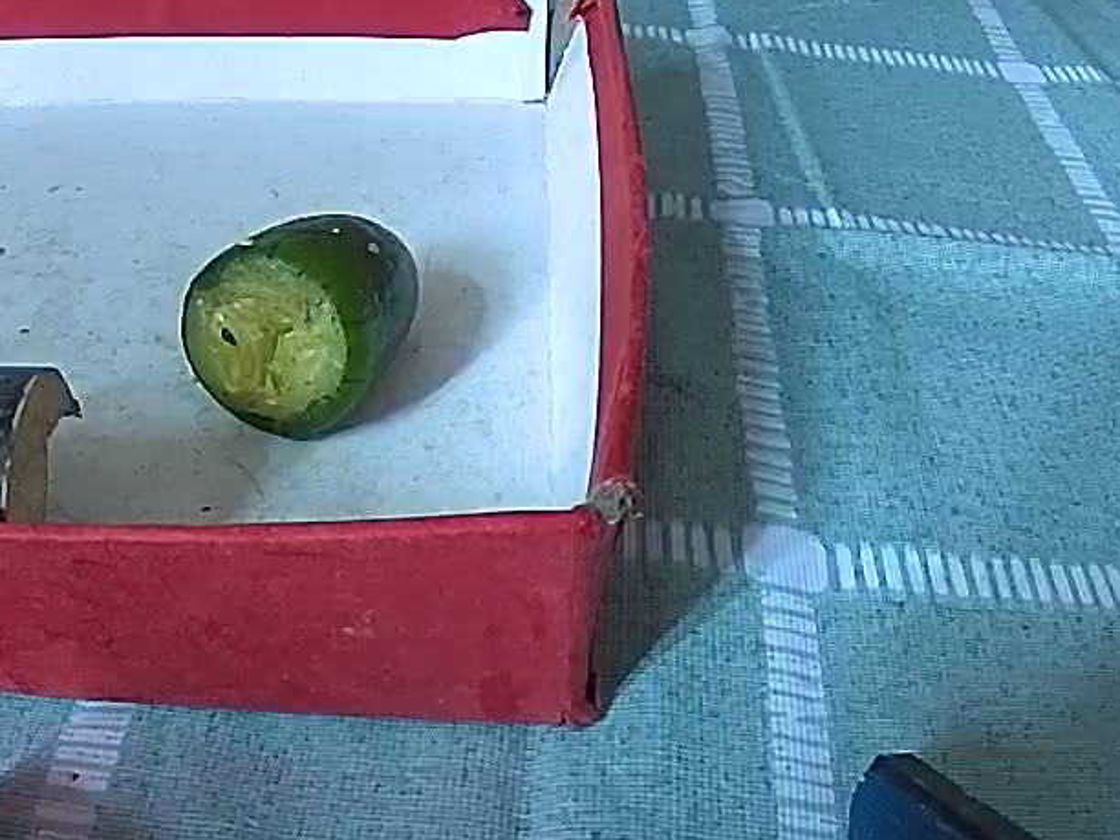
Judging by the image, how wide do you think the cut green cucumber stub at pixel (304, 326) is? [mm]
approximately 32 millimeters
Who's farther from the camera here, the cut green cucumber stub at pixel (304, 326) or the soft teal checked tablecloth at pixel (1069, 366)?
the soft teal checked tablecloth
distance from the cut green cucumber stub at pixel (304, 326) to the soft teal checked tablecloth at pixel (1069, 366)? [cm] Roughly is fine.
approximately 14 centimeters
